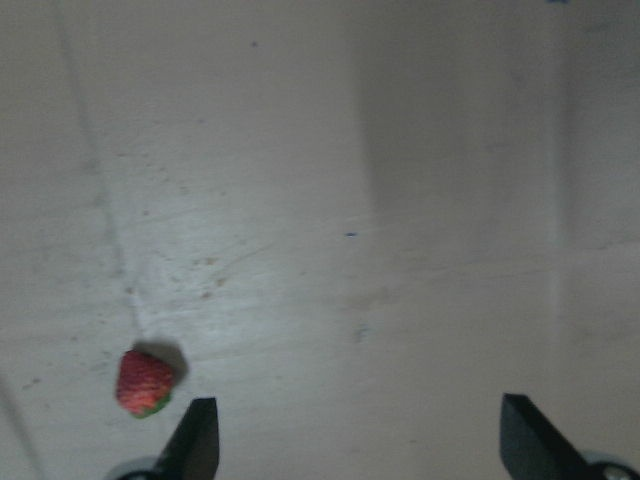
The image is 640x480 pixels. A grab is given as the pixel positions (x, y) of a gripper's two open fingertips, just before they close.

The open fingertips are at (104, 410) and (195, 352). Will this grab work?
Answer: Yes

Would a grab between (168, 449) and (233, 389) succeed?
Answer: No

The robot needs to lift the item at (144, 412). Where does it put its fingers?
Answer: [[99, 384], [197, 385]]

